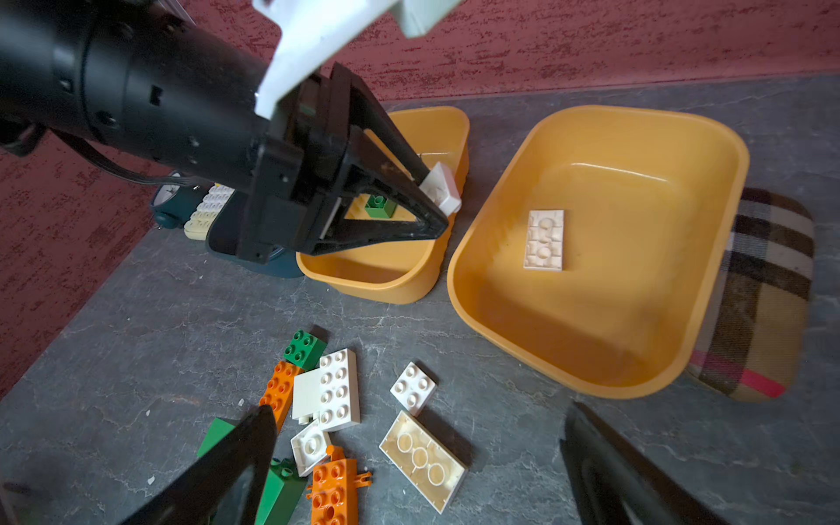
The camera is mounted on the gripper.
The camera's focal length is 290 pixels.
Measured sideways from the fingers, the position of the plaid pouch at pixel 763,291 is 23.5 centimeters to the right.
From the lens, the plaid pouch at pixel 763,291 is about 19.9 centimeters away.
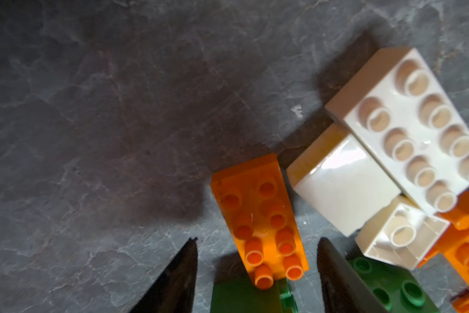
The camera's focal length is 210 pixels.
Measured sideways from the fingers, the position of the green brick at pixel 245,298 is 0.7 centimeters to the left.
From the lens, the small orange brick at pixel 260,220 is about 9.7 centimeters away.
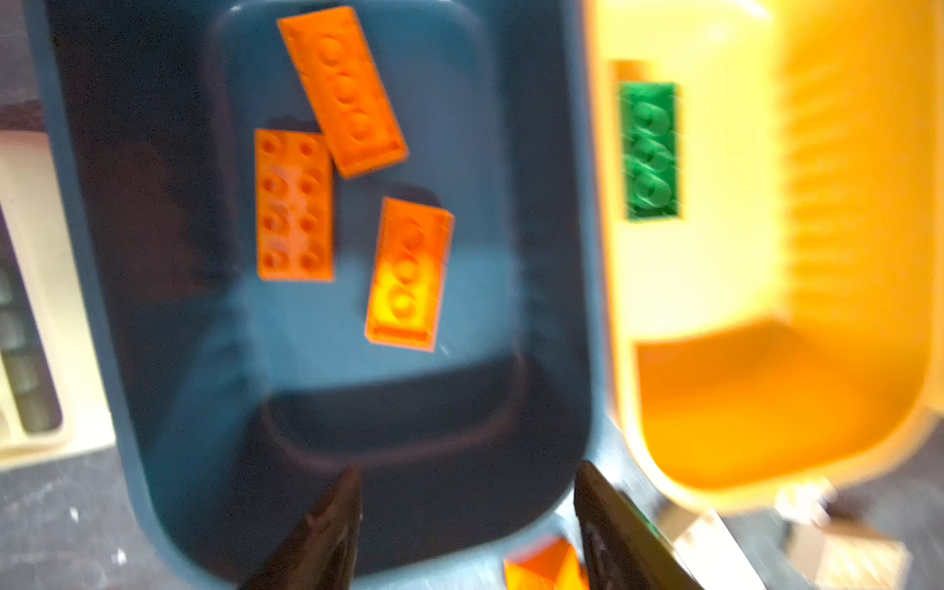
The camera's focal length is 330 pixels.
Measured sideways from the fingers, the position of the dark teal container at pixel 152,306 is 11.0 centimeters to the left.
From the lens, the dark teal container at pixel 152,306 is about 11.6 centimeters away.
